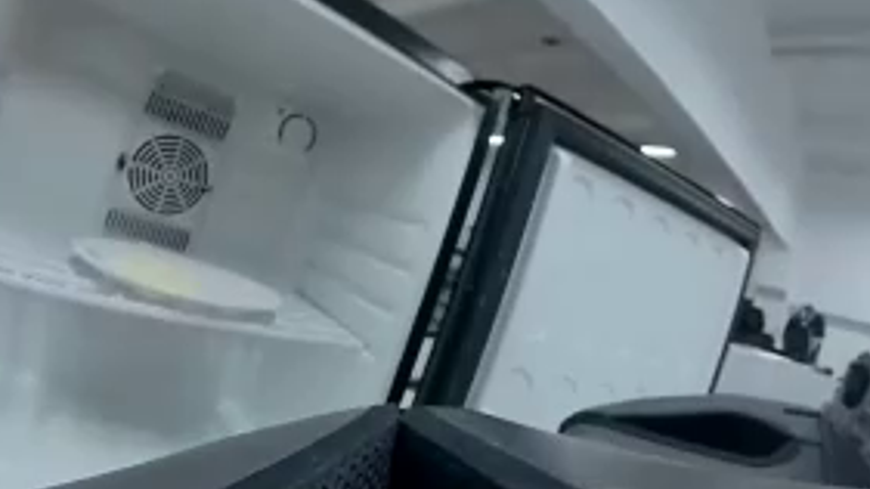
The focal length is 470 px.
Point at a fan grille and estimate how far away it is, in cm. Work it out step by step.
Position in the image: (171, 168)
Endpoints: (168, 134), (168, 215)
Size in the image = 215 - 134 = 81 px
Actual size ≈ 8.2 cm
Depth = focal length · actual size / size in the image = 470 · 8.2 / 81 = 47.6 cm
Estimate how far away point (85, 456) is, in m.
0.327
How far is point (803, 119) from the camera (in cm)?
394.4
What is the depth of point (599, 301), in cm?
41.2
